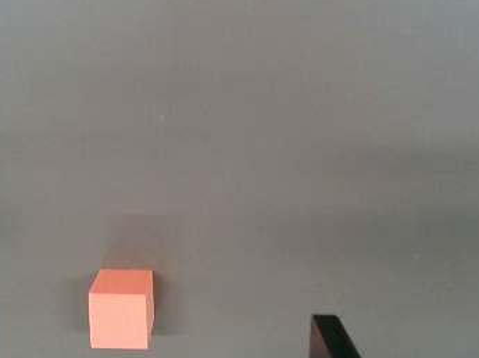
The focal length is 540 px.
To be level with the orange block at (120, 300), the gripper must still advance 38 cm.
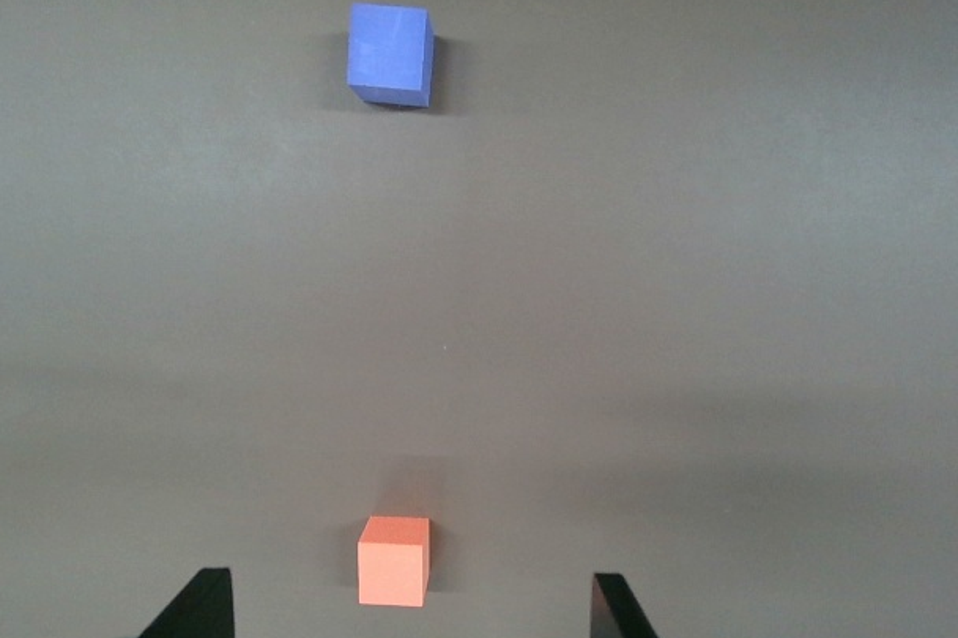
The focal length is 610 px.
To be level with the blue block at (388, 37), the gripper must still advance 34 cm.
